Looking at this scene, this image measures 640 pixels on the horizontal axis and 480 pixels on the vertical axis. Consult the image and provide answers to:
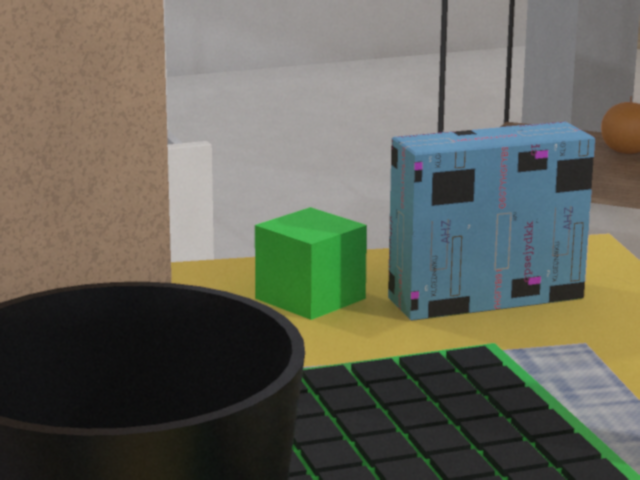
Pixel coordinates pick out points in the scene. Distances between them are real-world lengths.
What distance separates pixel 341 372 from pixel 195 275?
0.514 feet

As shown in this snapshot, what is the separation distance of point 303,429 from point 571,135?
20.5cm

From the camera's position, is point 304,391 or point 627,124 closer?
point 304,391

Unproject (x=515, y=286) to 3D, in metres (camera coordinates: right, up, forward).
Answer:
(0.084, -0.020, 0.662)

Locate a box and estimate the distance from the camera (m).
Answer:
(489, 218), 0.647 m

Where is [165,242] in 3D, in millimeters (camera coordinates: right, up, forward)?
(-43, -1, 431)

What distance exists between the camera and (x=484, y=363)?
0.569 meters

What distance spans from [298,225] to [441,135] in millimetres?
72

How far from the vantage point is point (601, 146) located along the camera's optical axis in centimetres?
218.9

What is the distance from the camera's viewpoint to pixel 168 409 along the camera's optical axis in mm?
402

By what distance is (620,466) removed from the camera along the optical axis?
0.501m

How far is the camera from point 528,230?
25.77 inches

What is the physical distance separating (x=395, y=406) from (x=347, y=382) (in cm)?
2.5

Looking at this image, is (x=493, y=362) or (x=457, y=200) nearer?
(x=493, y=362)

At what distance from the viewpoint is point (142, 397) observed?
1.320 ft

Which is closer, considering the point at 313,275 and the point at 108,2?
the point at 108,2

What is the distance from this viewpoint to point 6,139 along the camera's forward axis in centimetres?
38.6

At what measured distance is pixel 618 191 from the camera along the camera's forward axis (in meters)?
1.994
